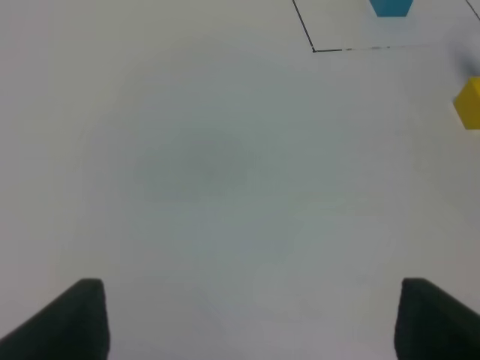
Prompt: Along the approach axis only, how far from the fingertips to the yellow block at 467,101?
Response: About 36.2 centimeters, forward only.

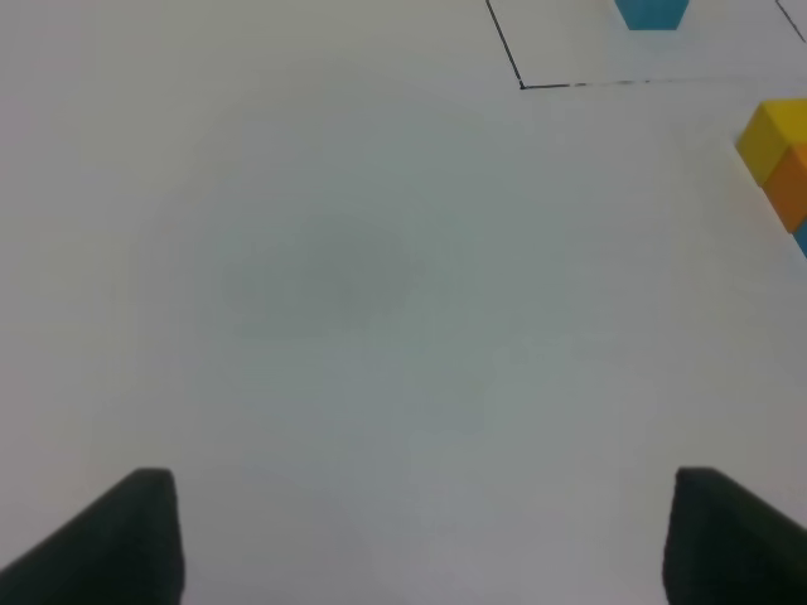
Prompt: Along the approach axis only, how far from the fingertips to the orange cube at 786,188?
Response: About 35.5 centimeters, forward only.

